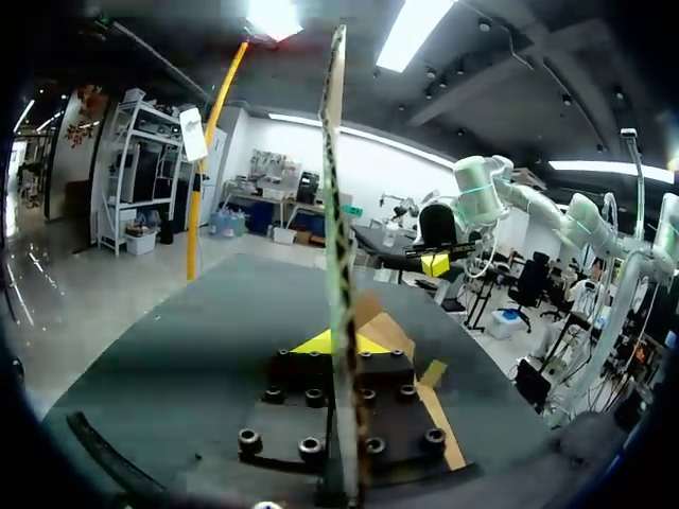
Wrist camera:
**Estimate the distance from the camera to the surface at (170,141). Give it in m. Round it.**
2.2m

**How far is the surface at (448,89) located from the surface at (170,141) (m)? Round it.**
4.0m

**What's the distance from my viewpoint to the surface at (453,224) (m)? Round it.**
0.4m

